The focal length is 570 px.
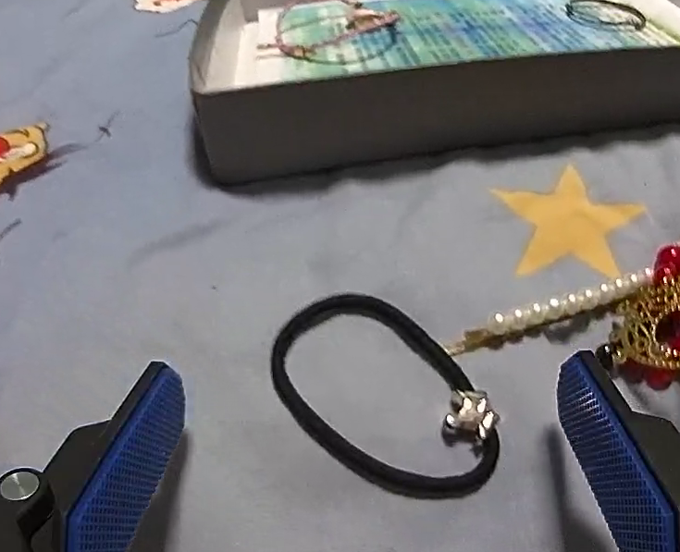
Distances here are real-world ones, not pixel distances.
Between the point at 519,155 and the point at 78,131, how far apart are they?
20.1cm

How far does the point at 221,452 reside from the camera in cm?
12.9

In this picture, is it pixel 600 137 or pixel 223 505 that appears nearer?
pixel 223 505

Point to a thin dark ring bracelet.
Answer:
(605,12)

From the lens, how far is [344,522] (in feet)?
0.393

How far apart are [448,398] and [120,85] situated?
23.9 centimetres

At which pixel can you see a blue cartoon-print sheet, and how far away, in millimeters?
(2, 348), 146 millimeters

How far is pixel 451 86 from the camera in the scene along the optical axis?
178 mm

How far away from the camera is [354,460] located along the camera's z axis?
5.00 inches

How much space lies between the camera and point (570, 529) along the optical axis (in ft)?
0.375

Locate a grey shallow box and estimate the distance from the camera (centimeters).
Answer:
(511,110), 18.7 centimeters

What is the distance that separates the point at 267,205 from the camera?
18.4cm

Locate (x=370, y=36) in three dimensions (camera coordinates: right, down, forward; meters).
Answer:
(0.016, -0.129, 0.290)

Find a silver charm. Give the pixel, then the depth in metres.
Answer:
(470, 415), 0.131 metres

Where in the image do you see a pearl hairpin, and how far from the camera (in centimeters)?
(549,310), 14.6 centimeters

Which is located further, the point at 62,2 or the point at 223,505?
the point at 62,2

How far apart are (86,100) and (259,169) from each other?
142mm

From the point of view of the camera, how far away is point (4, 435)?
0.129 m

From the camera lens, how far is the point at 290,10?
1.069 ft

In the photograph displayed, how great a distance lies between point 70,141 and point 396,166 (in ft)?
0.514

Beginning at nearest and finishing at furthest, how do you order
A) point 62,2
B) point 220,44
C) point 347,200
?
point 347,200 → point 220,44 → point 62,2

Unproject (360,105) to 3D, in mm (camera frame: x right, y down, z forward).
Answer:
(6, -55, 180)

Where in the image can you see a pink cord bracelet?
(331, 27)
